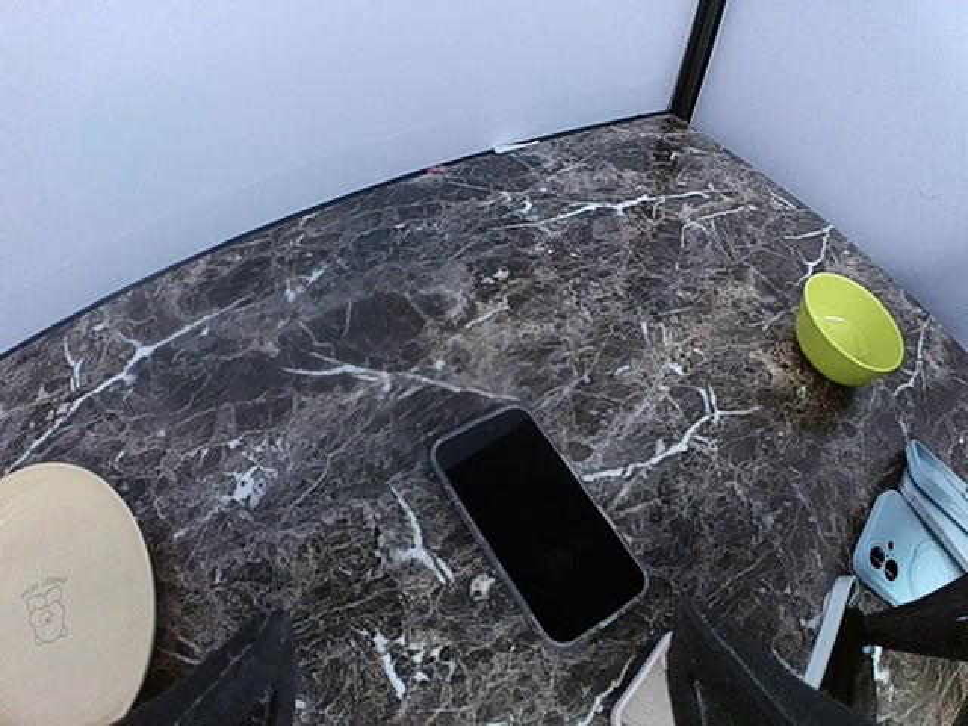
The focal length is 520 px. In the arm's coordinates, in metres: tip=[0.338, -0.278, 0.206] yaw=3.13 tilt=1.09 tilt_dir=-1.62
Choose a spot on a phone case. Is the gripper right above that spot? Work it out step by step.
Phone case: pixel (549, 642)
Spot straight below the gripper: (457, 689)
Gap right in the picture ≈ 0.050 m
Gap up in the picture ≈ 0.026 m
Picture right, in the arm's axes = (cos(yaw), sin(yaw)) = (cos(3.13), sin(3.13)) = (-1.000, 0.012)
Picture up, in the arm's axes = (-sin(yaw), cos(yaw)) = (-0.012, -1.000)
Move = gap right × picture right + gap up × picture up = 0.050 × (-1.000, 0.012) + 0.026 × (-0.012, -1.000) = (-0.050, -0.025) m
Goal = tip + move = (0.338, -0.278) + (-0.050, -0.025) = (0.288, -0.303) m
Distance to move = √((-0.050)² + (-0.025)²) = 0.056 m
Lined up (within 0.02 m)? 0.056 ≥ 0.02, so no
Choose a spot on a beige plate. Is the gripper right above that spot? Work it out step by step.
Beige plate: pixel (76, 566)
Spot straight below the gripper: (457, 689)
Gap right in the picture ≈ -0.250 m
Gap up in the picture ≈ 0.040 m
Picture right, in the arm's axes = (cos(yaw), sin(yaw)) = (cos(3.13), sin(3.13)) = (-1.000, 0.012)
Picture up, in the arm's axes = (-sin(yaw), cos(yaw)) = (-0.012, -1.000)
Move = gap right × picture right + gap up × picture up = -0.250 × (-1.000, 0.012) + 0.040 × (-0.012, -1.000) = (0.250, -0.043) m
Goal = tip + move = (0.338, -0.278) + (0.250, -0.043) = (0.588, -0.321) m
Distance to move = √(0.250² + (-0.043)²) = 0.254 m
Lined up (within 0.02 m)? 0.254 ≥ 0.02, so no
